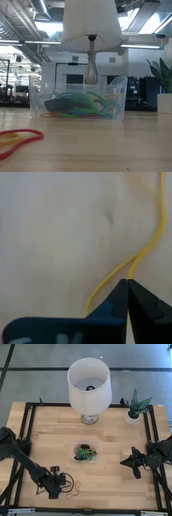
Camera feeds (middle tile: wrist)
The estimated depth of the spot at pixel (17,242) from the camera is 113 mm.
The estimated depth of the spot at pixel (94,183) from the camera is 116 mm.
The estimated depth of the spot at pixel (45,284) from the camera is 110 mm.
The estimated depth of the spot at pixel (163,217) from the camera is 108 mm.
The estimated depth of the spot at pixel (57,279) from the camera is 109 mm.
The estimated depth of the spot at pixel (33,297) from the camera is 110 mm.
